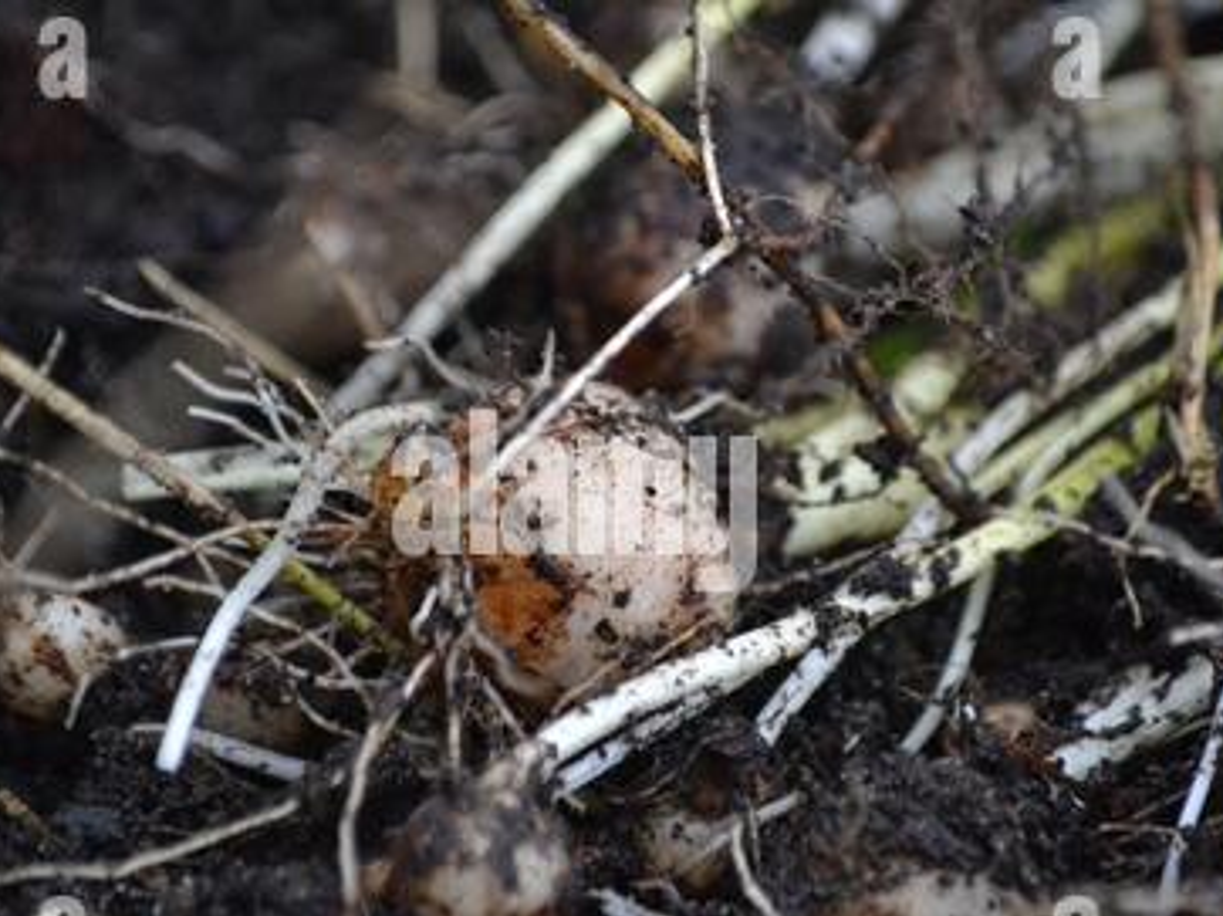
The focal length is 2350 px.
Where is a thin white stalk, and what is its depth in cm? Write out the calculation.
Location: (238, 610)
Endpoints: (160, 768), (326, 454)
Size in the image = √((326 − 160)² + (768 − 454)²) = 355 px
Real size ≈ 3.4 cm
Distance = focal length × real size ÷ size in the image = 2350 × 3.4 ÷ 355 = 22.5 cm
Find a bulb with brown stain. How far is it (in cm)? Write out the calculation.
Location: (572, 545)
Endpoints: (376, 505), (734, 576)
Size in the image = √((734 − 376)² + (576 − 505)²) = 365 px
Real size ≈ 3.5 cm
Distance = focal length × real size ÷ size in the image = 2350 × 3.5 ÷ 365 = 22.5 cm
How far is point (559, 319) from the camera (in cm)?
27.9
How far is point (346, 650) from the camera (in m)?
0.24
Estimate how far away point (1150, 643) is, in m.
0.24
